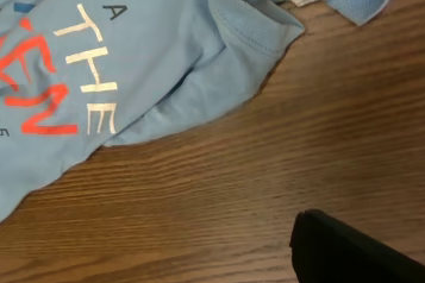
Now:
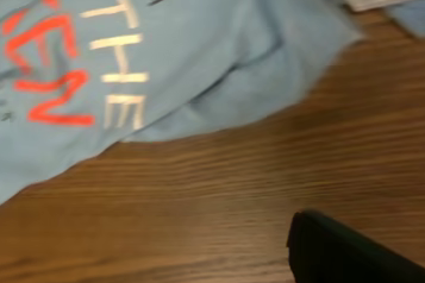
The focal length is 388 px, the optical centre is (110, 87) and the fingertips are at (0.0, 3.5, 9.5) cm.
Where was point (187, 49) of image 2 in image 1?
[147, 57]
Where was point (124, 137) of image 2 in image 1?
[104, 142]
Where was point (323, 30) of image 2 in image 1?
[257, 29]
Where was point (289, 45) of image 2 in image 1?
[230, 46]
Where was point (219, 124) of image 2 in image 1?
[186, 123]
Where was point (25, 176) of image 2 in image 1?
[26, 184]
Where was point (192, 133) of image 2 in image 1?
[164, 134]
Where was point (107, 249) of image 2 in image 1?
[105, 247]
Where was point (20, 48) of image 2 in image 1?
[6, 68]
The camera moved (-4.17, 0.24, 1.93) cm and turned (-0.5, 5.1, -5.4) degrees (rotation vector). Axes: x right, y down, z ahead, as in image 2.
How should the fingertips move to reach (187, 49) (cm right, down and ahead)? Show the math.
Same point in image 1: (147, 57)
Lens distortion: small
With the camera's turn undone = (147, 57) rotated by (0.5, -5.1, 5.4) degrees = (115, 56)
Disparity in x = 115 - 187 = -72 px
Pixels from centre = 115 - 110 = 5 px
Depth = (focal length × move right - pixels from centre × move ahead) / disparity = (388 × (-4.17) - 5 × 1.93) / (-72) = (-1617.96 - 9.65) / (-72) = -1627.61 / (-72) = 22.6 cm
Right of the camera = (x - centre x) × depth / focal length = (187 - 110) × 22.6 / 388 = 4.5 cm
Down from the camera = (y - centre y) × depth / focal length = (49 - 87) × 22.6 / 388 = -2.2 cm
Offset = (right, down, depth) - fingertips = (4.5, -2.2, 22.6) - (0.0, 3.5, 9.5) = (4.5, -5.7, 13.1) cm
Is that point where the fingertips would close? no
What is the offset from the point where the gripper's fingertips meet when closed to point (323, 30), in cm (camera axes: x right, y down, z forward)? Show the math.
Same point in image 1: (257, 29)
Lens distortion: small
With the camera's turn undone = (257, 29) rotated by (0.5, -5.1, 5.4) degrees = (224, 39)
Disparity in x = 224 - 323 = -99 px
Pixels from centre = 224 - 110 = 114 px
Depth = (focal length × move right - pixels from centre × move ahead) / disparity = (388 × (-4.17) - 114 × 1.93) / (-99) = (-1617.96 - 220.02) / (-99) = -1837.98 / (-99) = 18.6 cm
Right of the camera = (x - centre x) × depth / focal length = (323 - 110) × 18.6 / 388 = 10.2 cm
Down from the camera = (y - centre y) × depth / focal length = (30 - 87) × 18.6 / 388 = -2.7 cm
Offset = (right, down, depth) - fingertips = (10.2, -2.7, 18.6) - (0.0, 3.5, 9.5) = (10.2, -6.2, 9.1) cm
Is that point where the fingertips would close? no
